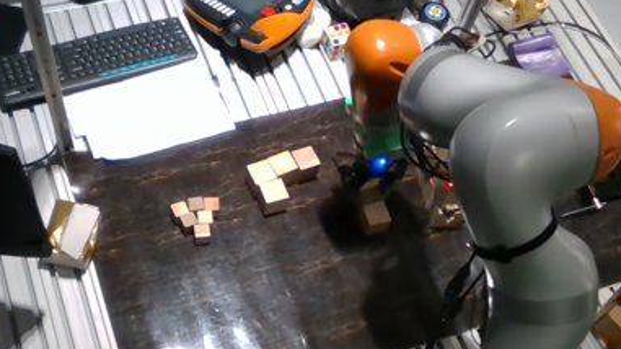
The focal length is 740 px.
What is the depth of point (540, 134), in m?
0.83
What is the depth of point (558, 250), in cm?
88.2
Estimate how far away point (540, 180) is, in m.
0.84
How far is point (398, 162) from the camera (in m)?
1.46
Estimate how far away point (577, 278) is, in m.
0.89
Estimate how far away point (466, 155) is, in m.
0.86
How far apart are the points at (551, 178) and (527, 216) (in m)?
0.05
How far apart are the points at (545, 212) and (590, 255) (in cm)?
10.0
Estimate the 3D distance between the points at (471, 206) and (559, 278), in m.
0.14
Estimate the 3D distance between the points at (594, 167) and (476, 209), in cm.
14.1
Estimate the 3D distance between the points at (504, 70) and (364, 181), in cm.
51.5
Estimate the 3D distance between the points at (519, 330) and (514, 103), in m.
0.28
